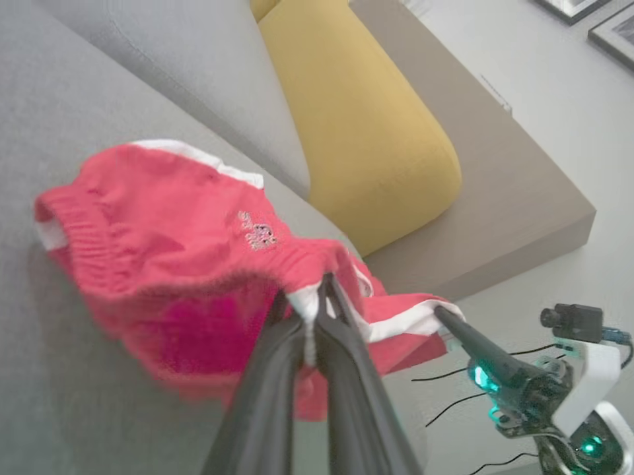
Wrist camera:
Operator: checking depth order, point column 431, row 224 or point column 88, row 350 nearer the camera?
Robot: point column 88, row 350
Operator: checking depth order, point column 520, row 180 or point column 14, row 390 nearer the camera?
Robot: point column 14, row 390
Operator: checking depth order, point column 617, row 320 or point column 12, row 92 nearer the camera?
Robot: point column 12, row 92
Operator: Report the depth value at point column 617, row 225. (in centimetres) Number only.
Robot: 101.3
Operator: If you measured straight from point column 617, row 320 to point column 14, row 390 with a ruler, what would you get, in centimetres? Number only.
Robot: 131.1
